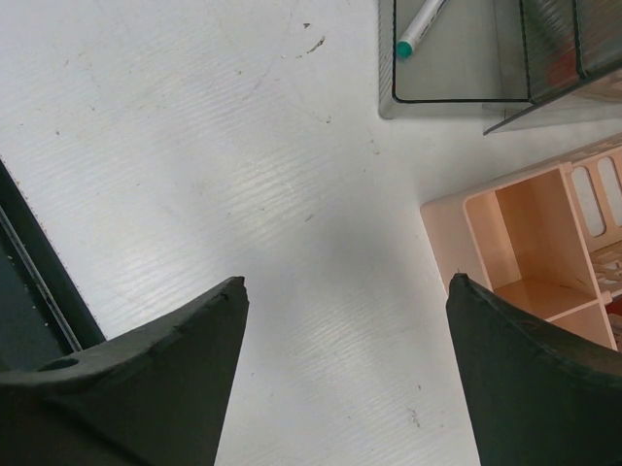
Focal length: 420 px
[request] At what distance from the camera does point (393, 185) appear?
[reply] 31.4 cm.
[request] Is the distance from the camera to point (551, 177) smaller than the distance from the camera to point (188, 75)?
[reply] Yes
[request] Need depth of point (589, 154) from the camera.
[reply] That's 28.7 cm.
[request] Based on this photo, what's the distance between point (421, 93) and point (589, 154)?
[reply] Best guess: 13.1 cm.
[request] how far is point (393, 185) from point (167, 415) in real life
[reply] The distance is about 25.4 cm.
